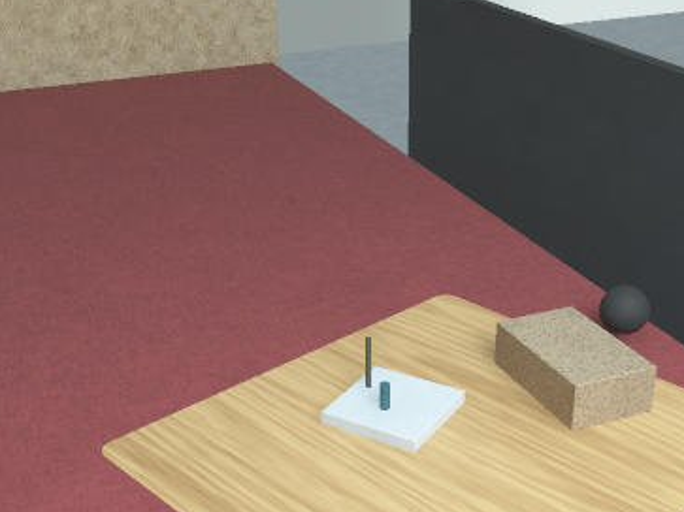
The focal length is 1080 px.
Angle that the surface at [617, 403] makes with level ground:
90 deg
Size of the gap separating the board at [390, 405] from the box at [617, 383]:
4.8 centimetres
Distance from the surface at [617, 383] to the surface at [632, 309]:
12.6 centimetres
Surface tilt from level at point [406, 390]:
0 deg
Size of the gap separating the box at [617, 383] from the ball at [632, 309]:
3.6 centimetres
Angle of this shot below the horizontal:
23 deg
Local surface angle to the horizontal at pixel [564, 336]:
0 deg
